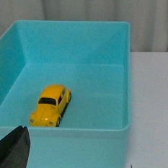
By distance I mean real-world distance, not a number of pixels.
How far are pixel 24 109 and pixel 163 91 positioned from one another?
26.7cm

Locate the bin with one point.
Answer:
(101,146)

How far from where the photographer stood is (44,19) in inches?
24.54

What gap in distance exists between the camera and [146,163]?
1.350ft

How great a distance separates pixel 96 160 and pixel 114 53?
291 millimetres

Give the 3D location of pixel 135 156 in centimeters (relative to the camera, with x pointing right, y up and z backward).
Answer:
(7.7, -10.6, -42.6)

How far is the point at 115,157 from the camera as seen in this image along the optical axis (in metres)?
0.358

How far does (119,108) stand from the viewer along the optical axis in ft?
1.671

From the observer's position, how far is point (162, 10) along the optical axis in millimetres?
589

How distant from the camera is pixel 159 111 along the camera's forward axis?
507mm

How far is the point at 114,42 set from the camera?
0.588 metres

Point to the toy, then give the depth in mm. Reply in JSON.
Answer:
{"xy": [50, 104], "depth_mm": 457}

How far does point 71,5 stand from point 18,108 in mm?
243

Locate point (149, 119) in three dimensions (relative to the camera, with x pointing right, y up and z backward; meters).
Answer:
(0.113, -0.060, -0.489)

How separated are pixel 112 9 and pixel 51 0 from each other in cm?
13.1

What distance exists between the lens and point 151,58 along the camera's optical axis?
677 mm
